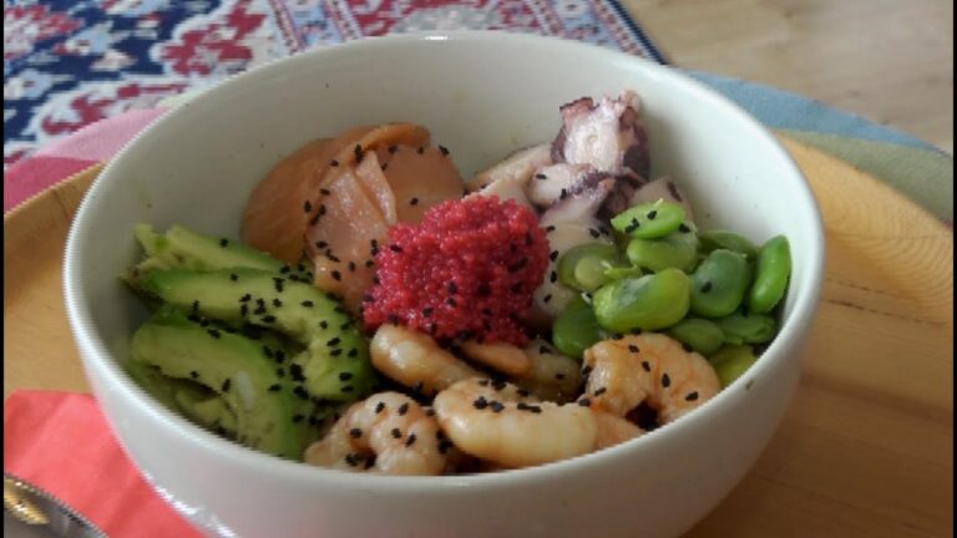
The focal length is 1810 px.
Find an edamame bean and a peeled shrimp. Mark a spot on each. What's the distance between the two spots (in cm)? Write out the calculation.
Edamame bean: at (643, 302), depth ≈ 38.8 cm
Peeled shrimp: at (517, 424), depth ≈ 34.8 cm
Difference in the image plane ≈ 3.6 cm
Depth difference = 38.8 - 34.8 = 4.0 cm
Distance = √(difference in the image plane² + depth difference²) = √(3.6² + 4.0²) = 5.4 cm
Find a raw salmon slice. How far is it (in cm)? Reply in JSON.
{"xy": [345, 239], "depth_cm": 44.4}
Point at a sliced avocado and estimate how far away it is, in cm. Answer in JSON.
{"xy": [278, 313], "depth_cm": 41.0}
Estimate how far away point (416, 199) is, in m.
0.451
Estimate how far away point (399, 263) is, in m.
0.408
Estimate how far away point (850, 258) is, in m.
0.462
